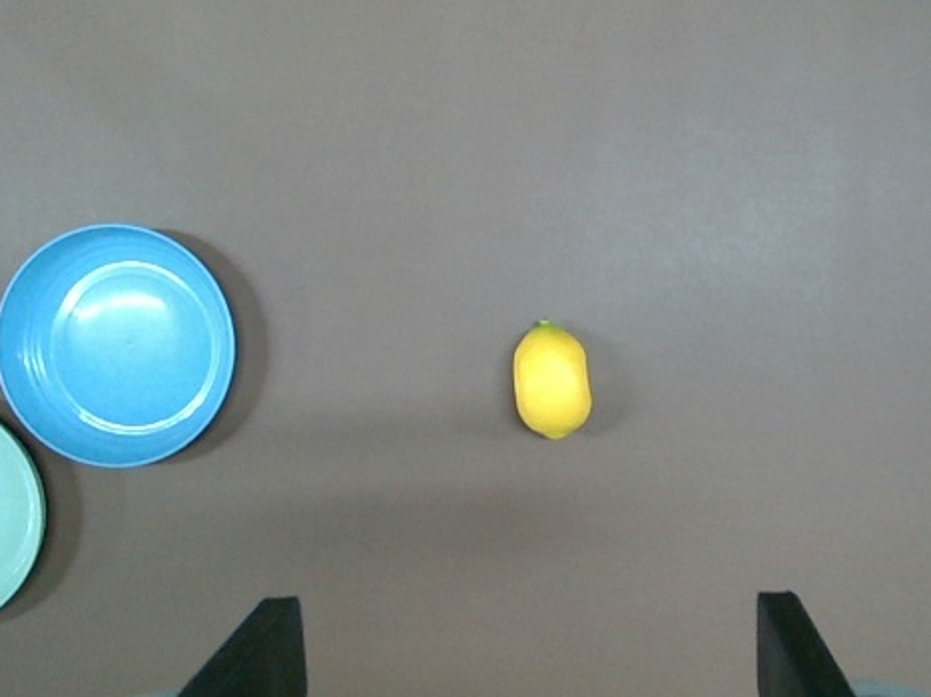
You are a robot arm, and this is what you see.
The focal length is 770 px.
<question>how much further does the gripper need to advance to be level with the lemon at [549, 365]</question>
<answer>420 millimetres</answer>
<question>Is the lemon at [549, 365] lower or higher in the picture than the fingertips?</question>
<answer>higher</answer>
